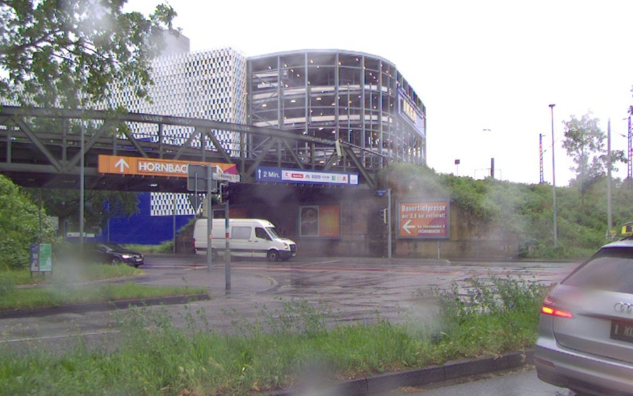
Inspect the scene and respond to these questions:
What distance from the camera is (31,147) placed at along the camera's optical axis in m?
30.2

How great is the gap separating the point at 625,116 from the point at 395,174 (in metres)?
36.6

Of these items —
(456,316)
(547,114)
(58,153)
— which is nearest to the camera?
(456,316)

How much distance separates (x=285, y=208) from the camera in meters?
45.4

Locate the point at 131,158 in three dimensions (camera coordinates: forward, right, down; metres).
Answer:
(32.28, -11.24, -2.29)

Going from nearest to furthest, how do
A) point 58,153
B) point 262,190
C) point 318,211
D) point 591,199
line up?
1. point 58,153
2. point 318,211
3. point 262,190
4. point 591,199

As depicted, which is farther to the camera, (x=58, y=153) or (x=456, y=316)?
(x=58, y=153)

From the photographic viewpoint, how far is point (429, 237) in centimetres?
4112

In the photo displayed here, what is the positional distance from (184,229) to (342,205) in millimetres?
15167

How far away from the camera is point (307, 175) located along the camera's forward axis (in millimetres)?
39578

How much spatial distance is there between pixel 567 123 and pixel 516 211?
42.5ft

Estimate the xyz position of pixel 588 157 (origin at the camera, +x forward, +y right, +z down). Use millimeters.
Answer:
(48966, 23227, -3234)

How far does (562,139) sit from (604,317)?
50.8m

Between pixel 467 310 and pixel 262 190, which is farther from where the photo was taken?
pixel 262 190

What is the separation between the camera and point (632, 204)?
5655 centimetres

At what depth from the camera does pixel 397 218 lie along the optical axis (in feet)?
137

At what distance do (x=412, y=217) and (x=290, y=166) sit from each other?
10055 mm

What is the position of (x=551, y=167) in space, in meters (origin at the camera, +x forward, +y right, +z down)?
(39.79, 16.37, -1.99)

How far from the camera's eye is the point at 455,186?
4168 cm

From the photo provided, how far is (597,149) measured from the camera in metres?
48.7

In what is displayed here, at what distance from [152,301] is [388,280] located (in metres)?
8.36

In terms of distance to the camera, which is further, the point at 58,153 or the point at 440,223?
the point at 440,223

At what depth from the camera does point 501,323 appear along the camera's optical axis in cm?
646
